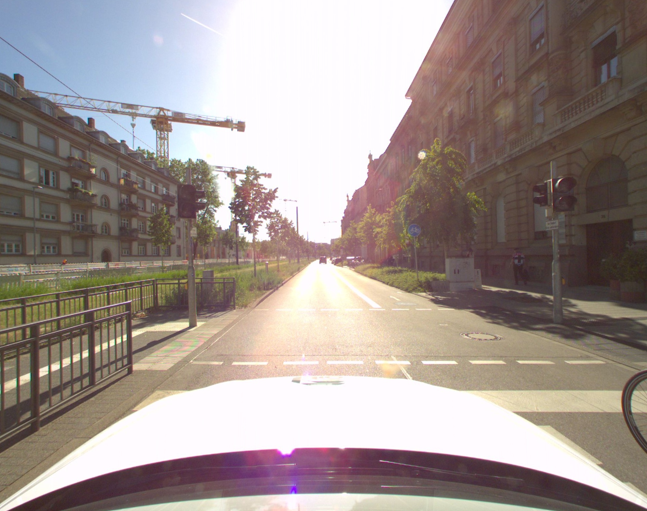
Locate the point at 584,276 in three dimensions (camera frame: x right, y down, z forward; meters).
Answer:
(10.65, 0.86, 13.31)

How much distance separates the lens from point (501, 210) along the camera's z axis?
755 inches

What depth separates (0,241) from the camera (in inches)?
950

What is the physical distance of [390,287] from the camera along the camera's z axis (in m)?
16.9

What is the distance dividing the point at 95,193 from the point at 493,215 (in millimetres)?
39327

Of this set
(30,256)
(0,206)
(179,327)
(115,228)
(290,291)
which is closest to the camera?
(179,327)

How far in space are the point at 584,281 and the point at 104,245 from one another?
42813mm

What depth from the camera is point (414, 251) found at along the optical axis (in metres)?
35.1

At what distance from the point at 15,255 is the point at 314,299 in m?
28.5

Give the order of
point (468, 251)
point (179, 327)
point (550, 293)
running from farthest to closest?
point (468, 251), point (550, 293), point (179, 327)

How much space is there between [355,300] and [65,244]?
3273cm

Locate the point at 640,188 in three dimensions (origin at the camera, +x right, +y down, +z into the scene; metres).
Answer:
(10.15, -2.12, 10.52)

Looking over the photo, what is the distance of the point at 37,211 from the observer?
27416 mm

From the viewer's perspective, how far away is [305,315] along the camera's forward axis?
8426 millimetres

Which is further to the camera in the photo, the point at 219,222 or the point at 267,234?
the point at 219,222

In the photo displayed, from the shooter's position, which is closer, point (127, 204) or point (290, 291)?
point (290, 291)

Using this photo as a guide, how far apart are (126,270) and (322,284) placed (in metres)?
14.7

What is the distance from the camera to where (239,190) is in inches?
632

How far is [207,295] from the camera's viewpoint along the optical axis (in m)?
11.2

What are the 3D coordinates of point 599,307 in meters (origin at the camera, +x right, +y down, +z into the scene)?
(7.36, 1.37, 8.70)

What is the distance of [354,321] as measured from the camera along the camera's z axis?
7.63 m

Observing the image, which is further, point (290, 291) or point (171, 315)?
point (290, 291)

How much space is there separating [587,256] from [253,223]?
590 inches
